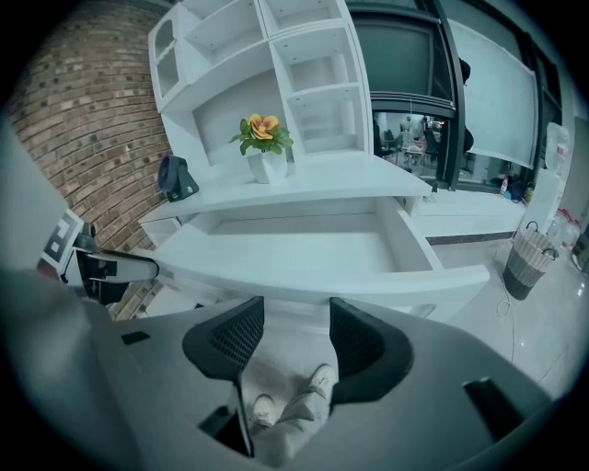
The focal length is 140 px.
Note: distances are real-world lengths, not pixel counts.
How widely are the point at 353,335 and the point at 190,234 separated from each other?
1.564ft

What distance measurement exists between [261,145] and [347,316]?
28.0 cm

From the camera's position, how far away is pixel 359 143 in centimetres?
50.5

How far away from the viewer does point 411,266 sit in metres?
0.155

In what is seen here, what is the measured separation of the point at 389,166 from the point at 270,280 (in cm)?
34.7

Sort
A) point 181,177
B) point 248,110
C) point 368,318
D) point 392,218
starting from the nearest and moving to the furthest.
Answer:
point 368,318 < point 392,218 < point 181,177 < point 248,110

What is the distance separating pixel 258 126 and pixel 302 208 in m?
0.239

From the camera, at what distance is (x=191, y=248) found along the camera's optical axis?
1.232 feet

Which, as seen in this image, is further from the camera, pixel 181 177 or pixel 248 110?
pixel 248 110

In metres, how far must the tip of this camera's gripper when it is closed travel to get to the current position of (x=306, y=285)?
0.025

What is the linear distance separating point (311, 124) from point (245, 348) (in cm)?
90.2

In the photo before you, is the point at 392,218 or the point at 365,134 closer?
the point at 392,218

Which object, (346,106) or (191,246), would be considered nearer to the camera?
(191,246)

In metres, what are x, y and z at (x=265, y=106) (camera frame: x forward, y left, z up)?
(0.637, 0.173, 0.720)

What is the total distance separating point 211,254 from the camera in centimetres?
34.5

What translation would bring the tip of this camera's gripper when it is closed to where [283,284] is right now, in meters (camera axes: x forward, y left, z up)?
(0.023, 0.004, 0.001)

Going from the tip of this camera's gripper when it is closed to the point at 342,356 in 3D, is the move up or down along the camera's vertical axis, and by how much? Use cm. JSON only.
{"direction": "down", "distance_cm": 4.1}

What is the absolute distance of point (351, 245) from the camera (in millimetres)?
277

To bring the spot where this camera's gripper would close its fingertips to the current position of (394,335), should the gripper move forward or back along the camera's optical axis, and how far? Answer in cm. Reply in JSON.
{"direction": "back", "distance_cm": 5.4}

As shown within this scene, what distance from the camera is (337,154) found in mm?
503

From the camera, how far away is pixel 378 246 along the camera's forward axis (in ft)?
0.839

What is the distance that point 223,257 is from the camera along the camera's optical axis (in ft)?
1.071

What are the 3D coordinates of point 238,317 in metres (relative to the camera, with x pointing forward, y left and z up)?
(0.078, 0.037, -0.056)

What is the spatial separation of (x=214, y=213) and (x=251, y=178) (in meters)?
0.197

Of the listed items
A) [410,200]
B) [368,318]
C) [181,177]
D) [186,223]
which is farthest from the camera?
[181,177]

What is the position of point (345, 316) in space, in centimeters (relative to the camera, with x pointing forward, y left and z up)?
(8.6, -3.5, -6.1)

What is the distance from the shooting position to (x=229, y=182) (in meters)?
0.453
